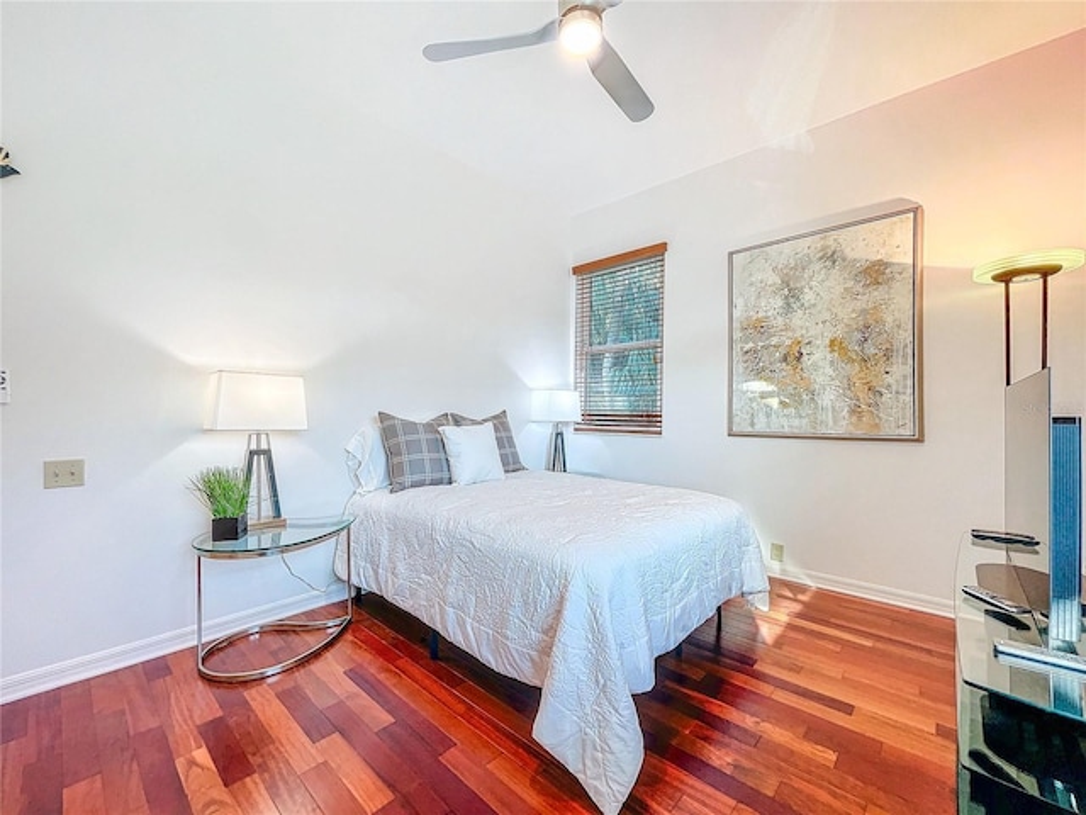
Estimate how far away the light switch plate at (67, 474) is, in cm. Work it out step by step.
Endpoints: (43, 474), (85, 474)
True size ≈ 17.2 cm
Size in pixels = 85 − 43 = 42 px
Focal length ≈ 470 px
Distance from the camera = focal length × true size / size in pixels = 470 × 17.2 / 42 = 192.5 cm
